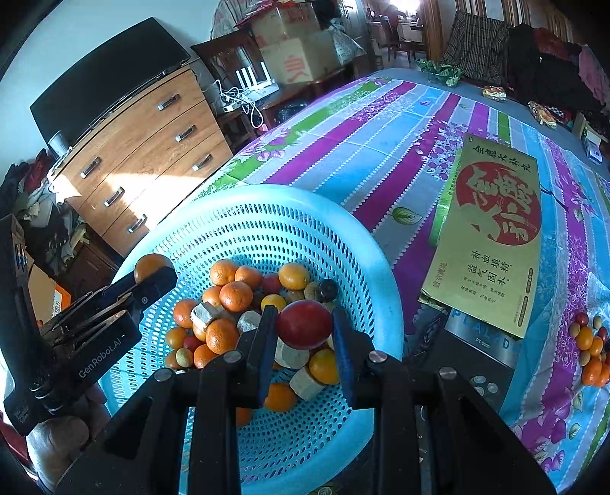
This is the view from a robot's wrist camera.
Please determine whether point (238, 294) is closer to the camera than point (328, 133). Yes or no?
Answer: yes
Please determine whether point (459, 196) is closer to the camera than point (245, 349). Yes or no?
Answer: no
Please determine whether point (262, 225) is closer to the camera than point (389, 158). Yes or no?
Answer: yes
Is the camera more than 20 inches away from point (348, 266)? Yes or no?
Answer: no
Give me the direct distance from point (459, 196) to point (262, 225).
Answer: 9.4 inches
